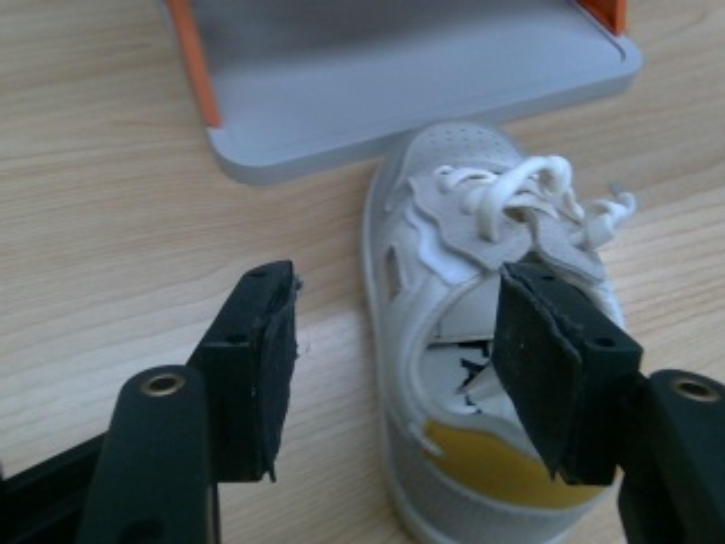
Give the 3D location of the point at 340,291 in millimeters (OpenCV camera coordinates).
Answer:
(-9, 8, 197)

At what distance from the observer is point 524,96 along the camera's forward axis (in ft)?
0.833

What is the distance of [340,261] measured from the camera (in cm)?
20.4

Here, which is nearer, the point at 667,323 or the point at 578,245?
the point at 578,245

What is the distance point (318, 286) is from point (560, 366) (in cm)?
13.0

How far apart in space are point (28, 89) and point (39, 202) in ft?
0.250

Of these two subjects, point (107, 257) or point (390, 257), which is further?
point (107, 257)

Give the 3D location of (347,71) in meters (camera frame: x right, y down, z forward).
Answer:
(-0.008, -0.103, 0.253)

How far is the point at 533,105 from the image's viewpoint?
25.7cm

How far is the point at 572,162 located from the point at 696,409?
0.205 m

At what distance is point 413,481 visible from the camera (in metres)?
0.130

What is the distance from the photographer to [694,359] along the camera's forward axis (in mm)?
194

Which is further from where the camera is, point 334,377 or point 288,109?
point 288,109

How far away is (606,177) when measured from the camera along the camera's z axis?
242mm

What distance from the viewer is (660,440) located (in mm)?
62

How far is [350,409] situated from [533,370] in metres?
0.099

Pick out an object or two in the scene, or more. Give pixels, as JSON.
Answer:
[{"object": "shoe", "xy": [470, 191]}]

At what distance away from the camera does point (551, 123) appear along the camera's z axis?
25.9cm
